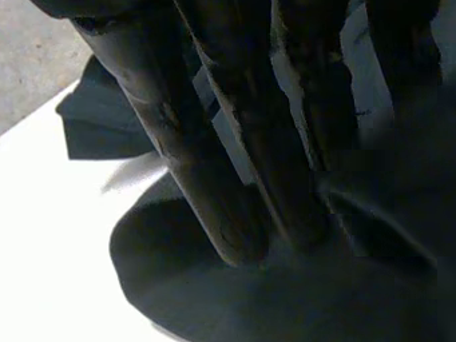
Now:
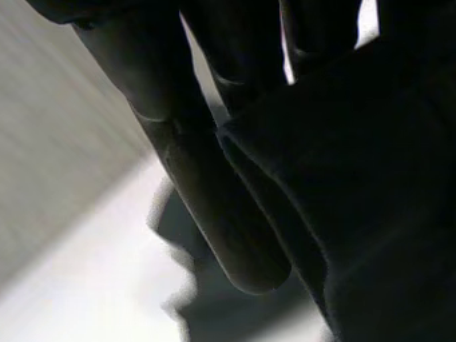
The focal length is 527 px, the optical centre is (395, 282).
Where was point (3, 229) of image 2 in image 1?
[4, 65]
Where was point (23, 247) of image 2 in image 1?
[25, 90]
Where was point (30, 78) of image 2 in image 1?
out of view
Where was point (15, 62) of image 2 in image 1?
out of view
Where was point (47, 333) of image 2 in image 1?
[33, 171]
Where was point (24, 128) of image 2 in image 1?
out of view
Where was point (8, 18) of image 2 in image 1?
out of view
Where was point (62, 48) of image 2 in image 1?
out of view
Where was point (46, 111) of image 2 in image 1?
out of view
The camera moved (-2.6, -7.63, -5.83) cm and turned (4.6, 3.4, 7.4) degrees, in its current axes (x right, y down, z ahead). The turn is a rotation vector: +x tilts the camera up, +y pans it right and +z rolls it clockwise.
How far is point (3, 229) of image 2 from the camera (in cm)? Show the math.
In image 1: (4, 65)
Lens distortion: too large to triangulate
Depth ≈ 66.4 cm
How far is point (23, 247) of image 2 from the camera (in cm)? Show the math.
In image 1: (25, 90)
Lens distortion: too large to triangulate
Depth ≈ 68.2 cm
